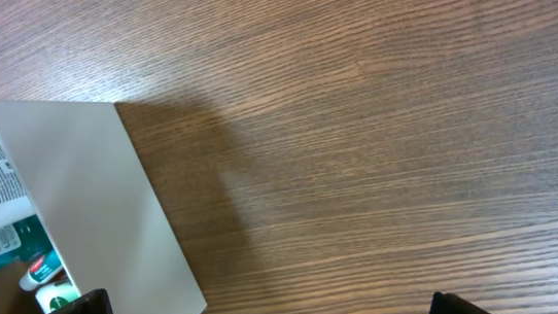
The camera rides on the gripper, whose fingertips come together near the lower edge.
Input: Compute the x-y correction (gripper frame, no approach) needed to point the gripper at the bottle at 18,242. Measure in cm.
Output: Aligning the claw with the bottle at 18,242 in gripper coordinates takes 20.6 centimetres to the left and 7.8 centimetres down.
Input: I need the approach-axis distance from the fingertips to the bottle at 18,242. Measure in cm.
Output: The fingertips would come level with the bottle at 18,242 after a forward move of 14.4 centimetres.
